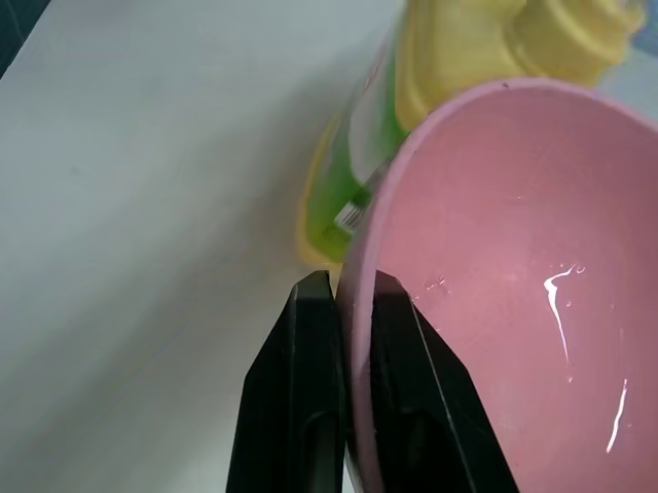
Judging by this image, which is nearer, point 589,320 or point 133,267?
point 589,320

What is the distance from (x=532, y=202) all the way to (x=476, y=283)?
0.034 m

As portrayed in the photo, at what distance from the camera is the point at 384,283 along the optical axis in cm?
7.9

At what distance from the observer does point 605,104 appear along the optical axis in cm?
10.9

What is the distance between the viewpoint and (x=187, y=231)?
239mm

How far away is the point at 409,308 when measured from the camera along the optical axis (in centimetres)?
7.3

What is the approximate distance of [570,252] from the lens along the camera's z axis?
14.9 centimetres

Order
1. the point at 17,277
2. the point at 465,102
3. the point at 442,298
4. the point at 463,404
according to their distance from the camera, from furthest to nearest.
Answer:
1. the point at 17,277
2. the point at 442,298
3. the point at 465,102
4. the point at 463,404

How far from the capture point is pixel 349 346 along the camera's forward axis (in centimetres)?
6.7

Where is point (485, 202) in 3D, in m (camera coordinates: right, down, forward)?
(0.053, -0.014, 0.132)

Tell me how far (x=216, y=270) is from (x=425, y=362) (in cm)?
18.9

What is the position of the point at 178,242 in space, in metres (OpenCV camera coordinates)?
(-0.084, -0.002, 0.234)

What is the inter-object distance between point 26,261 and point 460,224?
8.34 inches

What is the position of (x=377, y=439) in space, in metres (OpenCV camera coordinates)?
(0.008, 0.030, 0.062)

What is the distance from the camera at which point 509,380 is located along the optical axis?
0.467ft

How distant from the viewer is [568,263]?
0.150 m

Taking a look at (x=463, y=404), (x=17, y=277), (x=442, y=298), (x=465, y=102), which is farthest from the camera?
(x=17, y=277)

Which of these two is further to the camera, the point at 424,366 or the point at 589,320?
the point at 589,320

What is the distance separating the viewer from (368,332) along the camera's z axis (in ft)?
0.222

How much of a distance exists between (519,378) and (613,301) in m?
0.049

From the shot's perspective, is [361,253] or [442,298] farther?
[442,298]

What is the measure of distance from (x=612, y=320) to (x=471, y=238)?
0.070 metres
